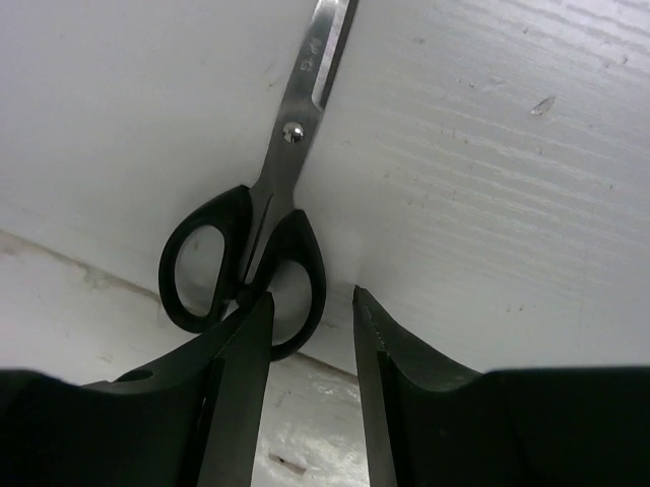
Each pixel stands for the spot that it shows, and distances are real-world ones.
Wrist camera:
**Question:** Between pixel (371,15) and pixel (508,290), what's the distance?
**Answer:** ~10.1 cm

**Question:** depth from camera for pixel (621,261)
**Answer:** ~13.0 cm

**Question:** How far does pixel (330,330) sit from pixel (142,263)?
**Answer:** ~8.1 cm

